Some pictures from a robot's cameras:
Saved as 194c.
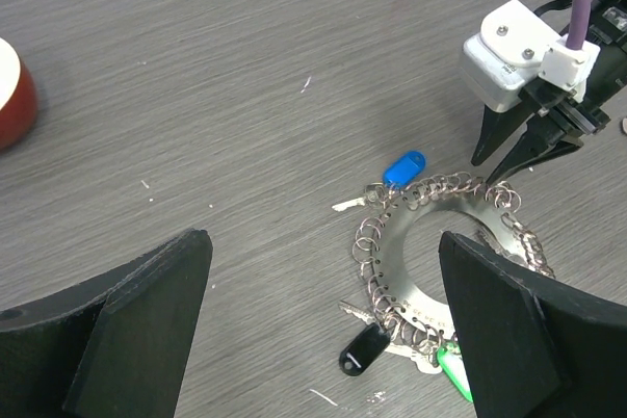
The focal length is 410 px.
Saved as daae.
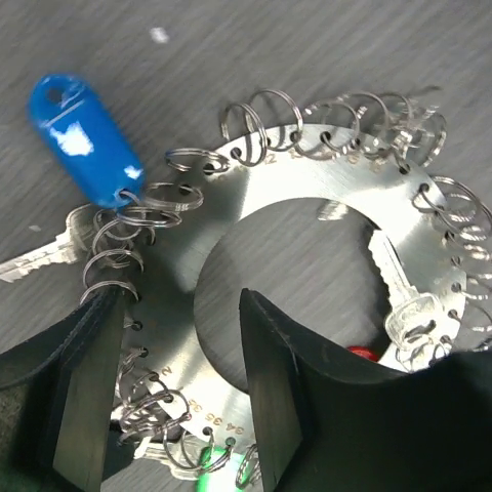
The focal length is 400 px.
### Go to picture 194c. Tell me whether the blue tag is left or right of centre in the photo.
Right.

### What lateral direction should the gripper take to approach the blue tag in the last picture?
Left.

